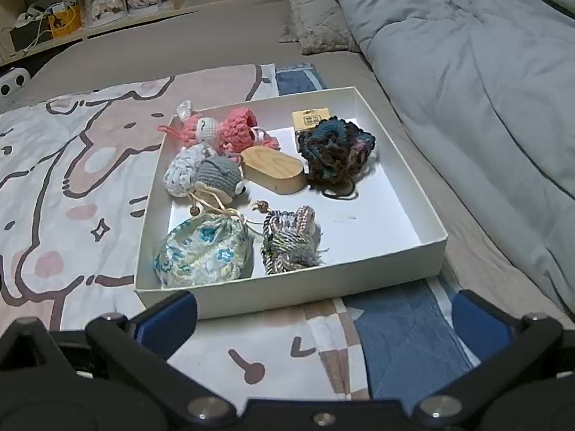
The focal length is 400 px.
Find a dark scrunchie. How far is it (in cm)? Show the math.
Pixel: (334, 145)
Edges: (313, 187), (346, 121)
Size in pixels = √((346 - 313)² + (187 - 121)²) = 74 px
True size ≈ 8.4 cm
Distance from the camera = focal length × true size / size in pixels = 400 × 8.4 / 74 = 45.4 cm
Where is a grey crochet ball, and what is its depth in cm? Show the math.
Pixel: (218, 172)
Edges: (199, 164), (242, 190)
Size in pixels = √((242 - 199)² + (190 - 164)²) = 50 px
True size ≈ 5.4 cm
Distance from the camera = focal length × true size / size in pixels = 400 × 5.4 / 50 = 43.2 cm
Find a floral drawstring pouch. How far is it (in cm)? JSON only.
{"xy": [202, 252], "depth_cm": 34.4}
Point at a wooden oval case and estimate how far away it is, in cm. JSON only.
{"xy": [278, 169], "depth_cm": 43.8}
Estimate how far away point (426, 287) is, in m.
0.342
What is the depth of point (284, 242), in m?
0.339
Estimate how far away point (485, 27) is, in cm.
53.6
